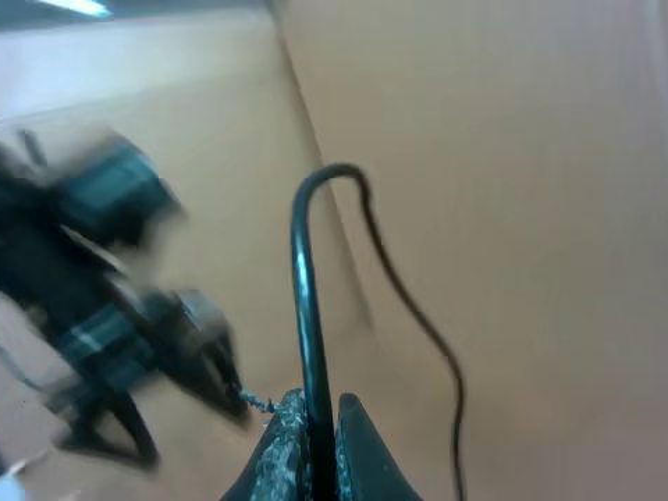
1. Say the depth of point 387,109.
Approximately 77.5 centimetres
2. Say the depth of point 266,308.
Approximately 101.7 centimetres
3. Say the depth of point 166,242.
Approximately 91.7 centimetres
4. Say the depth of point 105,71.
Approximately 89.6 centimetres
